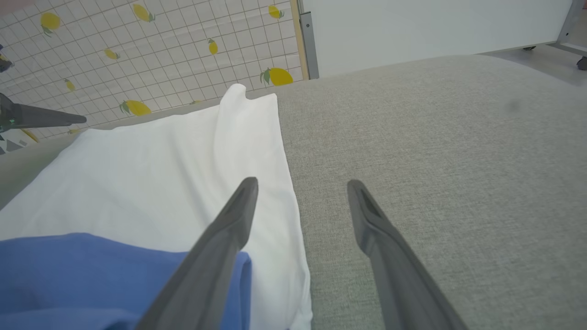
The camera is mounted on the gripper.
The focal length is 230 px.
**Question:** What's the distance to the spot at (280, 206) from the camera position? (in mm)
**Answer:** 170mm.

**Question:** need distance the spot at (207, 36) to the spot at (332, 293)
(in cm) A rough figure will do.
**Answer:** 85cm.

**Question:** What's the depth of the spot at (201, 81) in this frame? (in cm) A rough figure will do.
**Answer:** 84cm.

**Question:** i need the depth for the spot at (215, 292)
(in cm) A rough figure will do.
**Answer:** 6cm.

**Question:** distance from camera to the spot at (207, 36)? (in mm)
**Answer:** 744mm.

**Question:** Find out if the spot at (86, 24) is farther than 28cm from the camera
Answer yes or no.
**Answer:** Yes.

